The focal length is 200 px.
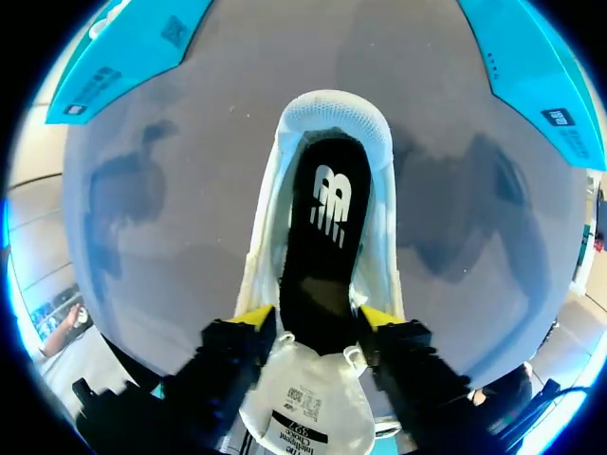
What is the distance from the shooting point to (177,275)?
211mm

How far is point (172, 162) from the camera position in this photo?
0.573 ft

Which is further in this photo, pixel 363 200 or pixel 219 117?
pixel 219 117

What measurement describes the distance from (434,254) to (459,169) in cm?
9.9

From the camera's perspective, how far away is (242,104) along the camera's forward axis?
15.9cm

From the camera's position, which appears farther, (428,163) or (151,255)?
(151,255)

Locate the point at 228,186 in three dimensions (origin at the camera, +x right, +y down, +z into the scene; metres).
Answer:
(-0.088, -0.046, 0.181)

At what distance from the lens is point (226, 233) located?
194 mm

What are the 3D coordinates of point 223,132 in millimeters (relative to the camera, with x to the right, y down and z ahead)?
(-94, -101, 167)

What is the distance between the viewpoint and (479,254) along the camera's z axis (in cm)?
19.1

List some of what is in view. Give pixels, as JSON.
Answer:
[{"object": "tongue", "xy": [303, 403]}]

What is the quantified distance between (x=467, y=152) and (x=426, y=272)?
14.6 cm

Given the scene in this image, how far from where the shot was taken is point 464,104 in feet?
0.480

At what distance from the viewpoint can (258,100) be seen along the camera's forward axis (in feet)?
0.519

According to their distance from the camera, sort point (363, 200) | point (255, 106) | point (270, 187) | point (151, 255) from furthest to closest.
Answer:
point (151, 255) → point (255, 106) → point (363, 200) → point (270, 187)

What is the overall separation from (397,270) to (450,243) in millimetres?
72

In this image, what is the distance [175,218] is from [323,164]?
0.594 ft

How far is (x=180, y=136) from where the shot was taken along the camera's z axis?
0.547 feet
